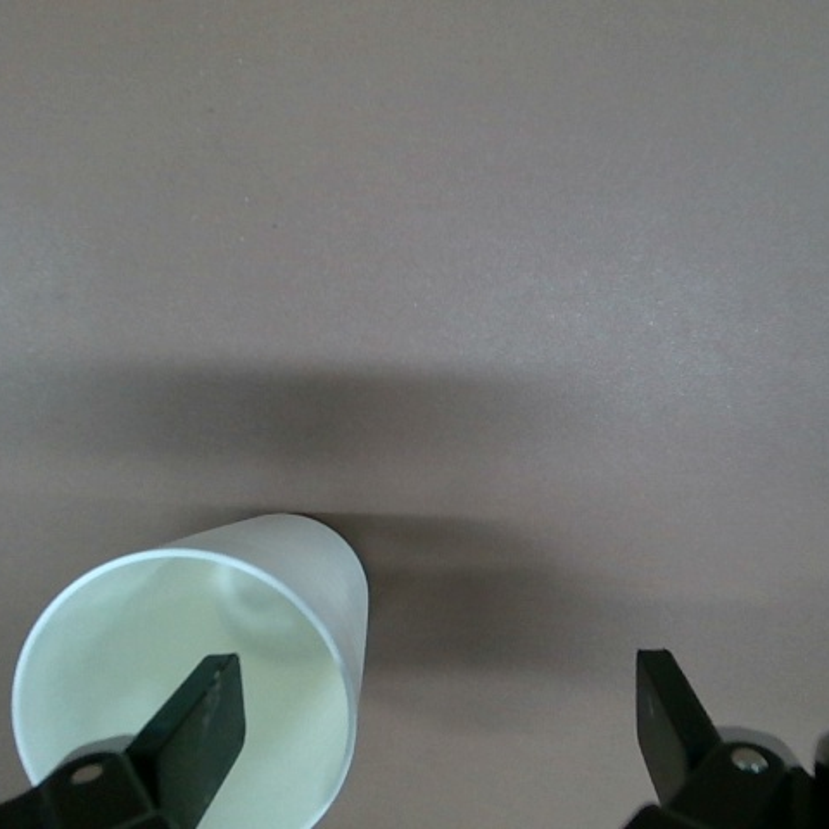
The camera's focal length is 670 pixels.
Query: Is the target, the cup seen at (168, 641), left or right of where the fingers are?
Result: left
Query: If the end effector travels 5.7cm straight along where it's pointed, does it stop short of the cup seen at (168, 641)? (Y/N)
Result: N
